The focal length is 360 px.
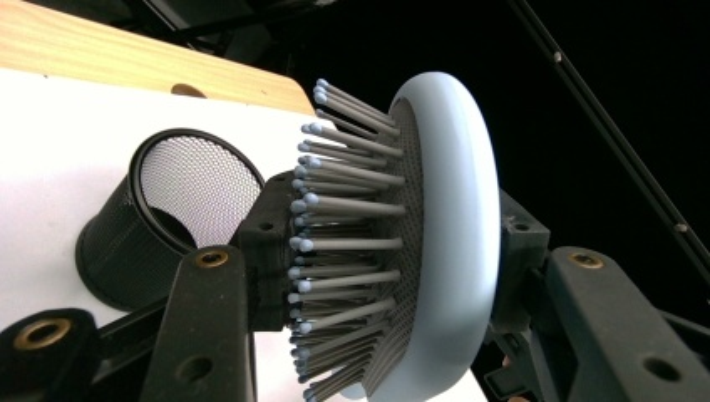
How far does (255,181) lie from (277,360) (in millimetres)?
160

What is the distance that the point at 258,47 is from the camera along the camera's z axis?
1.06 m

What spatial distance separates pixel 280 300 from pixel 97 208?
0.24 meters

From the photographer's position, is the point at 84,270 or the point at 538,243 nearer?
the point at 538,243

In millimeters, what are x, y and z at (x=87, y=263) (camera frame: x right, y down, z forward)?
(-167, 39, 225)

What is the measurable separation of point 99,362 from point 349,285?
0.05 meters

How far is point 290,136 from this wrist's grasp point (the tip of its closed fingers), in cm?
40.3

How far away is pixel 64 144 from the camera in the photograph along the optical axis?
0.26 m

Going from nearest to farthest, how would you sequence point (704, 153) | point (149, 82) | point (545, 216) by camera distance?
point (149, 82)
point (704, 153)
point (545, 216)

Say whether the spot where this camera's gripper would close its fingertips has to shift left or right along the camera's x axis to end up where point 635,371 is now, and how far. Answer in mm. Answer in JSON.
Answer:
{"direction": "right", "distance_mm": 28}

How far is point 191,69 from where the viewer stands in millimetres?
443

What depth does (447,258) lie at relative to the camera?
0.236ft

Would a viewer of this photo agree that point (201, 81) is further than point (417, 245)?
Yes

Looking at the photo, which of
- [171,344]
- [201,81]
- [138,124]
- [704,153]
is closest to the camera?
[171,344]

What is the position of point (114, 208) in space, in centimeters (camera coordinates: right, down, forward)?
(-13.3, 0.4, 20.0)

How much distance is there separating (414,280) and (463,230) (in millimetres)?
16

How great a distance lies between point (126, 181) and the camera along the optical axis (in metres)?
0.20

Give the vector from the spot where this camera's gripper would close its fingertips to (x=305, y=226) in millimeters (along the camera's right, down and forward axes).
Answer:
(-22, 4, -24)

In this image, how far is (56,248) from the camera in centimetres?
22.8

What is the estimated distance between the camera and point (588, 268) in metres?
0.07

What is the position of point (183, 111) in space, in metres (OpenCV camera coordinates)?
(-0.173, -0.091, 0.366)

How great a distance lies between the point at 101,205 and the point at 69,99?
9.4cm

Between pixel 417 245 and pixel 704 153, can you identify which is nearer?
pixel 417 245

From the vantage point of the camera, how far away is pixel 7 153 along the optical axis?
233 mm

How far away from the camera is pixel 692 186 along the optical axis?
840mm

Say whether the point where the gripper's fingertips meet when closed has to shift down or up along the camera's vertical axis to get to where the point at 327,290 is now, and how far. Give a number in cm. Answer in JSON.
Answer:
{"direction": "down", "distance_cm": 1.9}

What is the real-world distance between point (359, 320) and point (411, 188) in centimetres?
3.4
